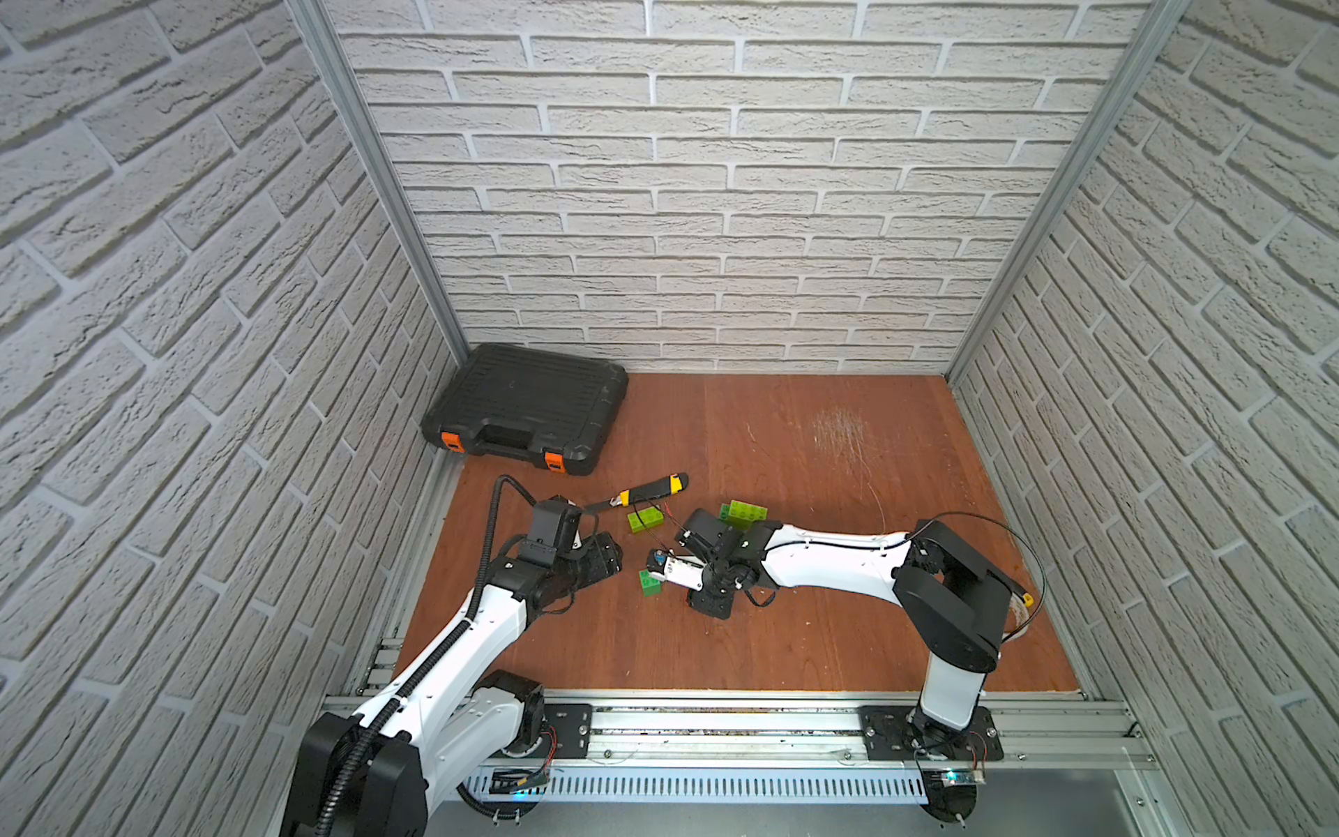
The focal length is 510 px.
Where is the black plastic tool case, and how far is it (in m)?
(511, 401), 1.079 m
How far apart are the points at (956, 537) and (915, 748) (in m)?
0.431
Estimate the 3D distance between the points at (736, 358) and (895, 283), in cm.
38.6
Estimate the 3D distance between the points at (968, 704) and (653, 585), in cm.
48.2
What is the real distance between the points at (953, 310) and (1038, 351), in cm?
21.3
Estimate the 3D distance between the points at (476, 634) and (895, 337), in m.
1.069
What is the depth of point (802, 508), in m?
1.008
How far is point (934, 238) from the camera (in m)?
1.004
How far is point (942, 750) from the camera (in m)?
0.660
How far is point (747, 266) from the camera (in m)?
1.051
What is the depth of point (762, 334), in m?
1.188
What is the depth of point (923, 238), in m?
1.004
